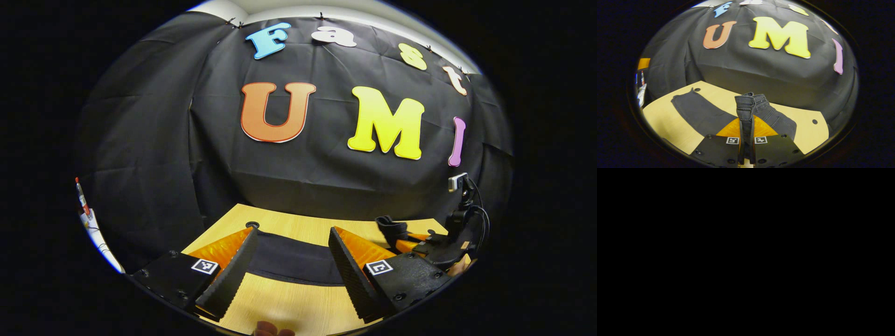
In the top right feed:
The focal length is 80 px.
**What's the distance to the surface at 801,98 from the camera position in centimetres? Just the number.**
41

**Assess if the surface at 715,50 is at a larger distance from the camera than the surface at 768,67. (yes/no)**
yes

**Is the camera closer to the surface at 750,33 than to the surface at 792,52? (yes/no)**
no

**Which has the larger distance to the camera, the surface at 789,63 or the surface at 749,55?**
surface at 749,55

